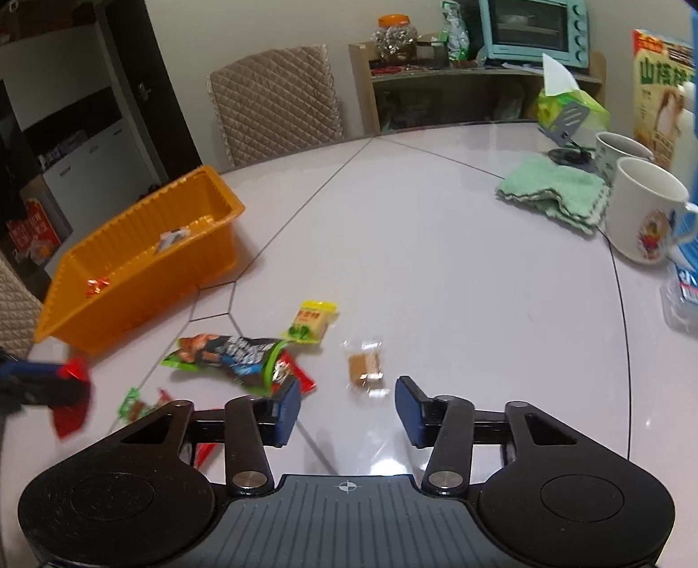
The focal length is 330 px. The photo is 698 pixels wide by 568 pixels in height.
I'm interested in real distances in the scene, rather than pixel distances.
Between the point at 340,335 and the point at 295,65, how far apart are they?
104.3cm

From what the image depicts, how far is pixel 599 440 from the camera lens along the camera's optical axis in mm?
150

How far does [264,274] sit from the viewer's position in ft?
1.081

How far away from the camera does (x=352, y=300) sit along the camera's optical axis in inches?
11.02

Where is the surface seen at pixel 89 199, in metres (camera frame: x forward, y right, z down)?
(1.864, -1.906, -0.654)

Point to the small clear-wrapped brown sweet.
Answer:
(365, 364)

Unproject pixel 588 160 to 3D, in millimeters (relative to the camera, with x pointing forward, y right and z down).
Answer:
(400, 374, -200)

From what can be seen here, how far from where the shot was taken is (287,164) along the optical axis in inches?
21.39

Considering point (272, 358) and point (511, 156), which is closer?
point (272, 358)

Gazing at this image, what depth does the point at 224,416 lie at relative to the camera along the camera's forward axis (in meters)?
0.082

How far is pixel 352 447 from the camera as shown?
188 millimetres

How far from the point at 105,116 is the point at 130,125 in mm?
296

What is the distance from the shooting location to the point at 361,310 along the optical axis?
0.270 metres

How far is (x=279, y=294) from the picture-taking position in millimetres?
304

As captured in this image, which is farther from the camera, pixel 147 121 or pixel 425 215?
pixel 147 121

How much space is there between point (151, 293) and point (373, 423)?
0.830ft

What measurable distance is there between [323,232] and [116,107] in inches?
122.68

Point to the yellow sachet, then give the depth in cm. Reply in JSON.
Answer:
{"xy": [311, 322], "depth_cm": 25.2}

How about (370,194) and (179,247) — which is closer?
(179,247)
